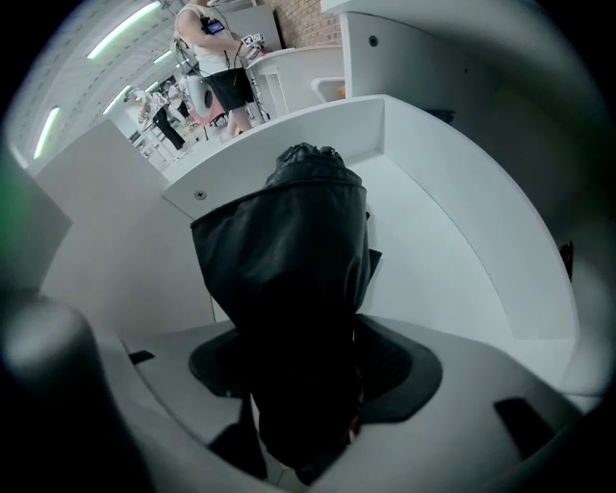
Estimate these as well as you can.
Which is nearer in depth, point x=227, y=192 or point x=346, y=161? point x=227, y=192
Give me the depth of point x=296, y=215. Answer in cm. 8.4 centimeters
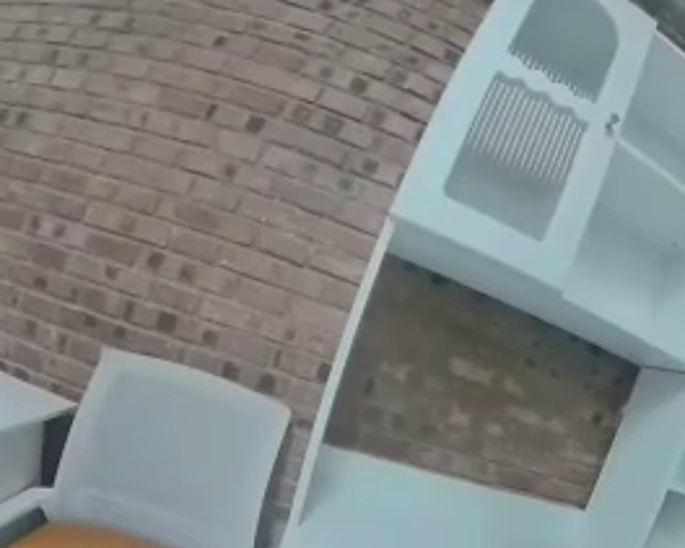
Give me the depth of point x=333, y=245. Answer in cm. 91.8 centimeters
